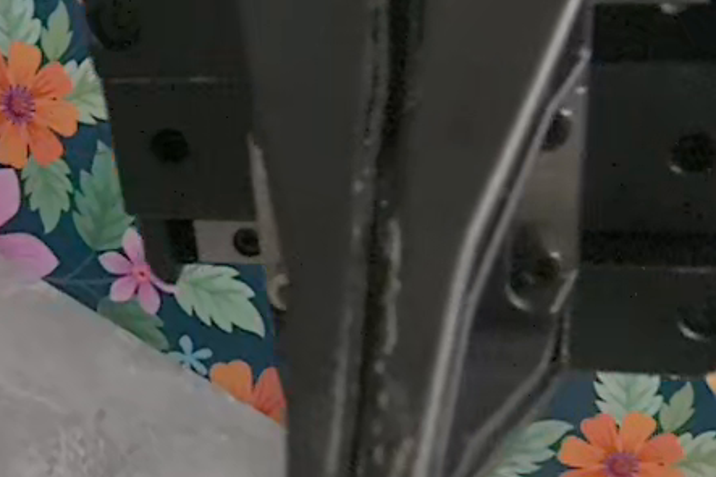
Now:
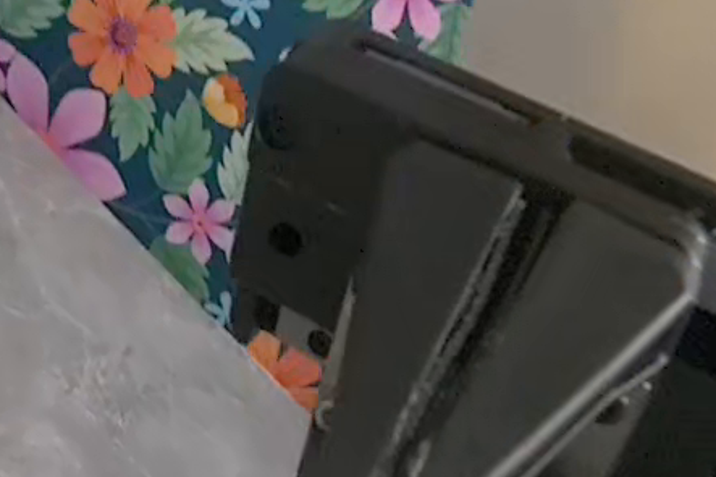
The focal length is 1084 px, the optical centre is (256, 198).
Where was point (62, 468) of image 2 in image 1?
out of view
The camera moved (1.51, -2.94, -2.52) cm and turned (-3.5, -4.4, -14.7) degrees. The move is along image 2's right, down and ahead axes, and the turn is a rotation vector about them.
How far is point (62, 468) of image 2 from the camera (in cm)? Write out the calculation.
Same point in image 1: out of view, so can't triangulate
Estimated depth ≈ 60.4 cm
